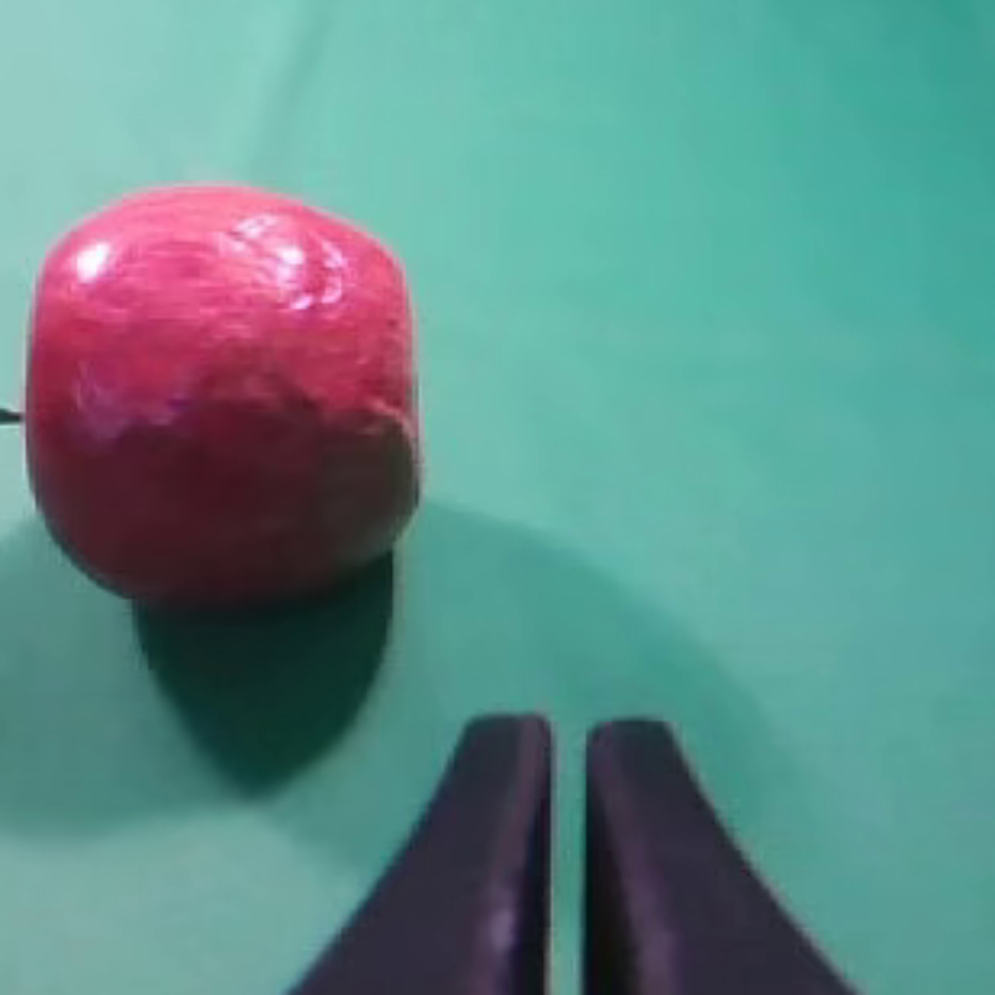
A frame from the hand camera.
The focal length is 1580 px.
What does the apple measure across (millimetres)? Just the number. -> 66
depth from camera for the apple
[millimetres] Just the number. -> 267
